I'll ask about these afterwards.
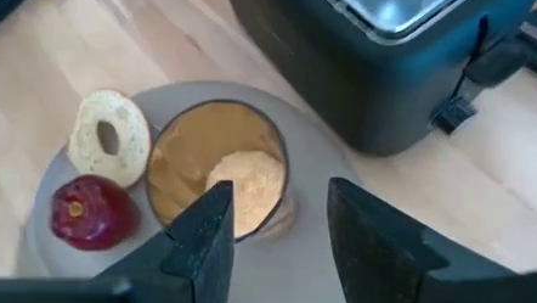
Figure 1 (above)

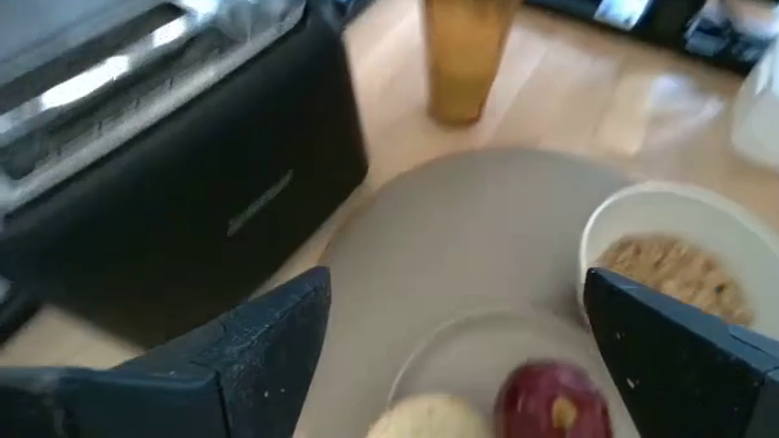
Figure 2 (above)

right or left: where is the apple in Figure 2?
Right.
